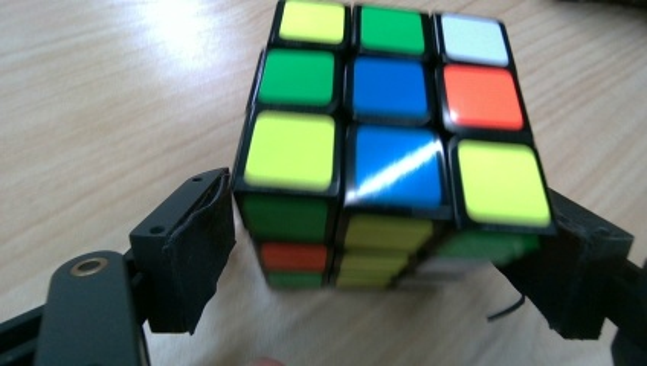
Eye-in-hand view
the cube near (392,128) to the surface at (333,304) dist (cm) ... 6.2
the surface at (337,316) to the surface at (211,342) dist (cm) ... 3.7
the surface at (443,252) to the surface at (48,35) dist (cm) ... 19.1
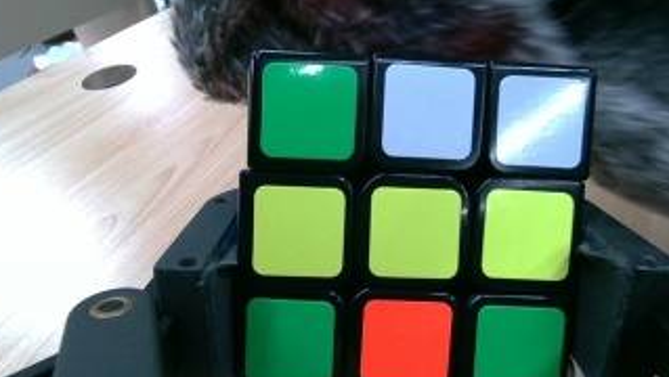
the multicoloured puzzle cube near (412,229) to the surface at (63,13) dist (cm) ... 178.2
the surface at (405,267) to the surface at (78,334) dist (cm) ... 5.1
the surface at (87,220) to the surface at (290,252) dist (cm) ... 23.4
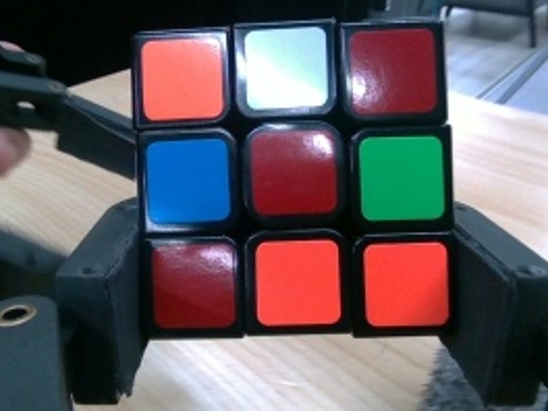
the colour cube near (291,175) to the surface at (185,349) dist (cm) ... 16.0
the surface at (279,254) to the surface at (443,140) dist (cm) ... 3.6
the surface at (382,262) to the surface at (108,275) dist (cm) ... 4.7
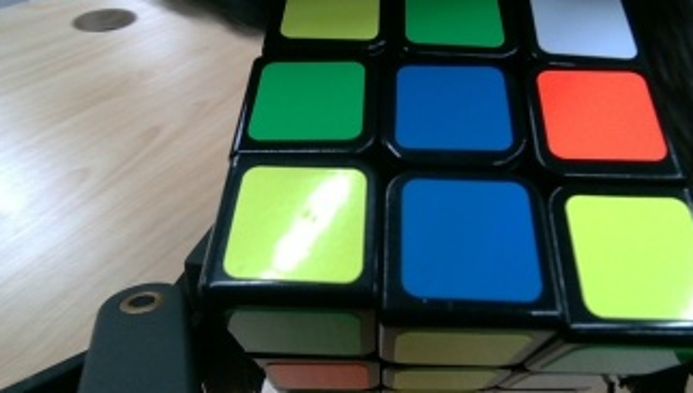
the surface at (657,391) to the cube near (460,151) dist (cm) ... 5.8
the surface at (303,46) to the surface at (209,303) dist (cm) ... 4.6
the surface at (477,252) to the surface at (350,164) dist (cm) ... 2.3
